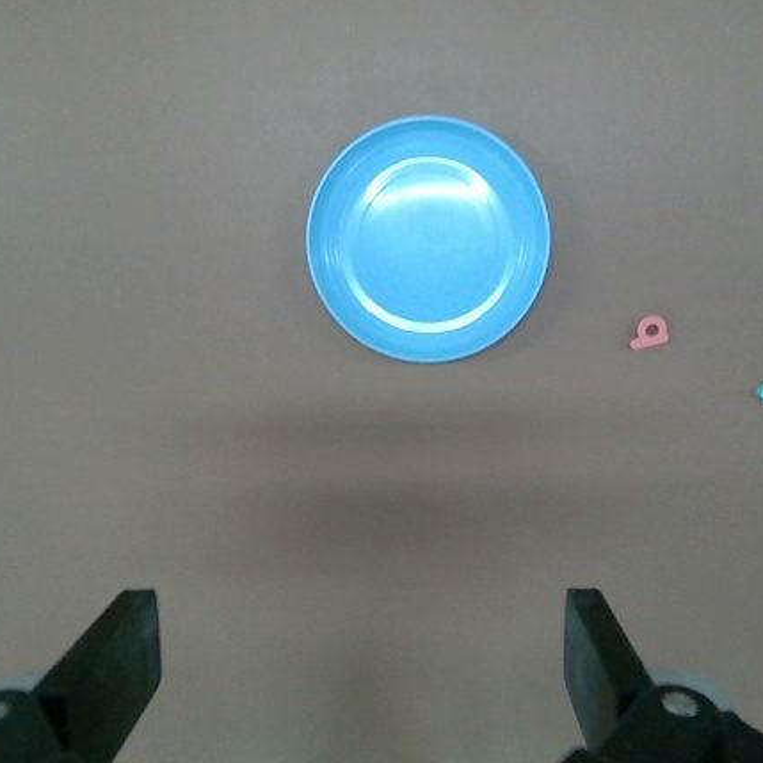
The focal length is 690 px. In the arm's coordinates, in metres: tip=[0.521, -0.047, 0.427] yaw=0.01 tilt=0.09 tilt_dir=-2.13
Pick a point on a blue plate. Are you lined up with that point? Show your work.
Blue plate: pixel (427, 221)
Spot straight below the gripper: (418, 338)
Offset right in the picture ~ 0.009 m
Offset up in the picture ~ 0.096 m
Picture right, in the arm's axes = (cos(yaw), sin(yaw)) = (cos(0.01), sin(0.01)) = (1.000, 0.010)
Picture up, in the arm's axes = (-sin(yaw), cos(yaw)) = (-0.010, 1.000)
Move = offset right * picture right + offset up * picture up = 0.009 * (1.000, 0.010) + 0.096 * (-0.010, 1.000) = (0.008, 0.096) m
New position = tip + move = (0.521, -0.047) + (0.008, 0.096) = (0.529, 0.049) m
Distance to move = sqrt(0.008**2 + 0.096**2) = 0.096 m
Lined up (within 0.02 m)? 0.096 >= 0.02, so no
